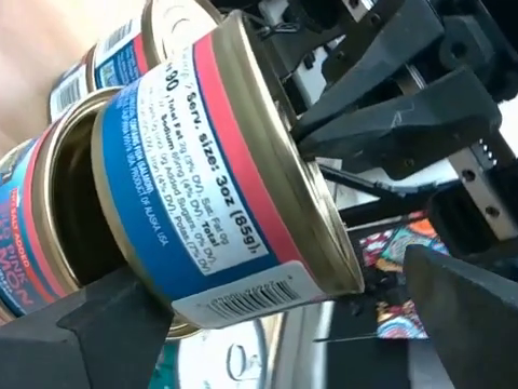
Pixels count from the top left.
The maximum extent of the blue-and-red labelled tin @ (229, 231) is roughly 71 millimeters.
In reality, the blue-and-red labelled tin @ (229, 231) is 47 millimeters wide.
